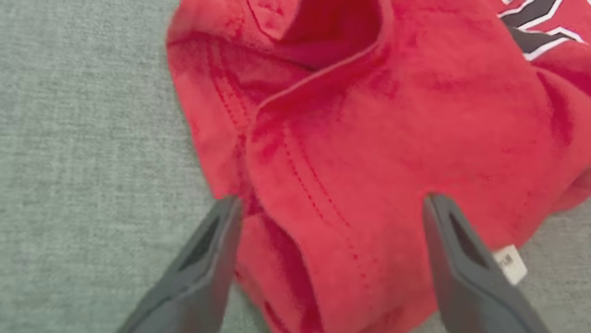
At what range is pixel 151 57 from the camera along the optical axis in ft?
0.500

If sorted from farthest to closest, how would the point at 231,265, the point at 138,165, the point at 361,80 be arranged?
1. the point at 361,80
2. the point at 138,165
3. the point at 231,265

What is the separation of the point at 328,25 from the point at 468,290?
3.94 inches

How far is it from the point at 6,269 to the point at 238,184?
0.058 metres

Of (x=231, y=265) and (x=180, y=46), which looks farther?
(x=180, y=46)

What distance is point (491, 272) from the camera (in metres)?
0.079

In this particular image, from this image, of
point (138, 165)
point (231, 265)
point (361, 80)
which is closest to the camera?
point (231, 265)

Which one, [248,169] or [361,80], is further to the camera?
[361,80]

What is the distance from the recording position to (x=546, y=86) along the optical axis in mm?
159

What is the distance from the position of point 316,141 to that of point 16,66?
8.9cm

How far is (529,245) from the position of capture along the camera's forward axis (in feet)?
0.487

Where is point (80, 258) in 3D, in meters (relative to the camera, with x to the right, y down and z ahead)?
(-0.050, 0.021, 0.105)

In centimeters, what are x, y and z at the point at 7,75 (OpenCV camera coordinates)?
(-8.1, -2.6, 13.1)

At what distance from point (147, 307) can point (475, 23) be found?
0.486ft

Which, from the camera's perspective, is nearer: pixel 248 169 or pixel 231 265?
pixel 231 265

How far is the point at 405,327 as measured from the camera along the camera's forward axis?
4.53 inches

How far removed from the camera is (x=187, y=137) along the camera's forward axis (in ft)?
0.444

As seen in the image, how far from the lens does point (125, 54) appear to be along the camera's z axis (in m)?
0.150

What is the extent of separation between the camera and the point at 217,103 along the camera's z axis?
0.139 m

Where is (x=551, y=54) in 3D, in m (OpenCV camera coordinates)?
(0.103, -0.045, 0.174)

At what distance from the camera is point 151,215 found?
0.116 metres

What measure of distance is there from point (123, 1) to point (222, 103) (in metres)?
0.063
